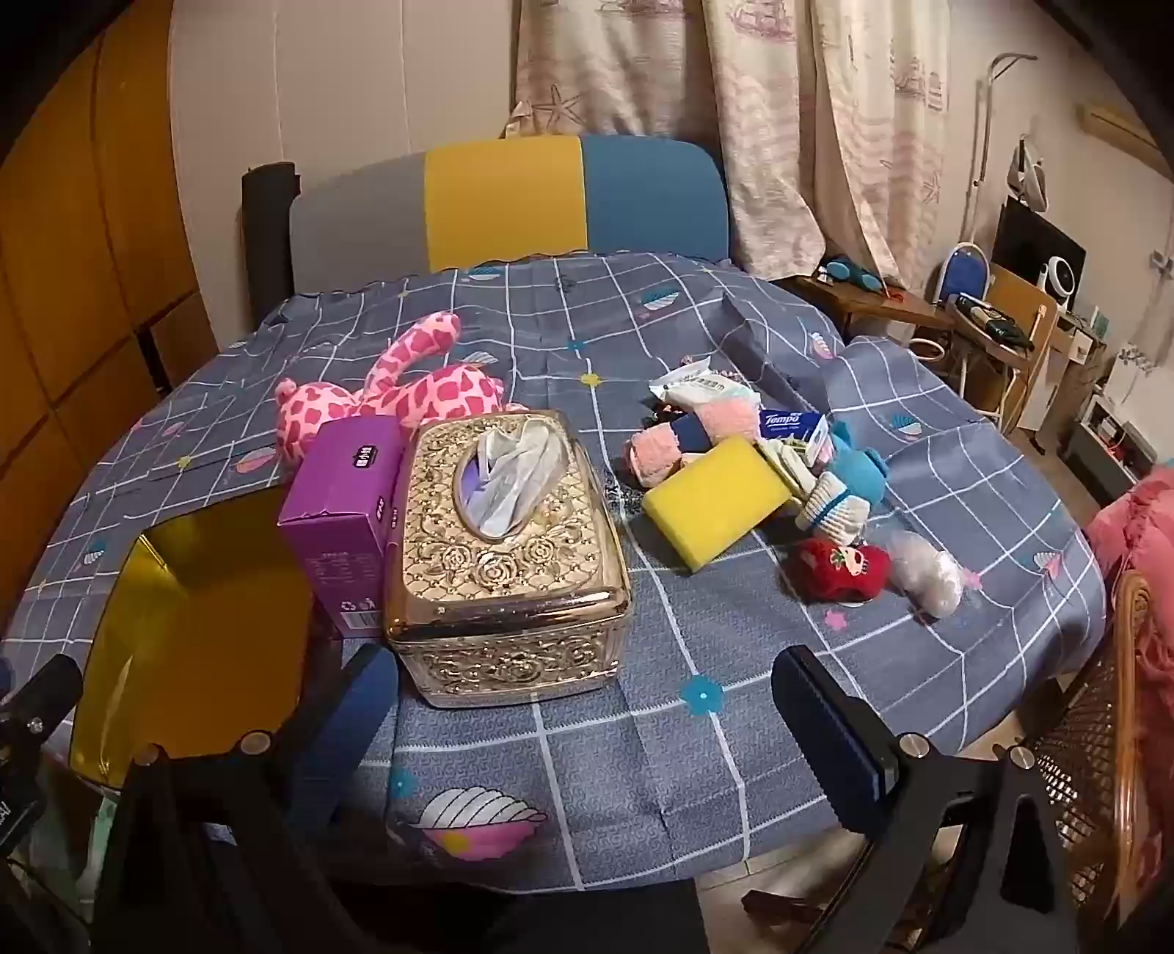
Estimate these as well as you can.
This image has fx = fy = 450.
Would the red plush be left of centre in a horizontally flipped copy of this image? yes
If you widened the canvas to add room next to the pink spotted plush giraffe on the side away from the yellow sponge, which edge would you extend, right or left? left
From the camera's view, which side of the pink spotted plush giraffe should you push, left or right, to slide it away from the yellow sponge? right
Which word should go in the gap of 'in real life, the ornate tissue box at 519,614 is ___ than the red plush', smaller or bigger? bigger
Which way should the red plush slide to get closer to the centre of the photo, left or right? left
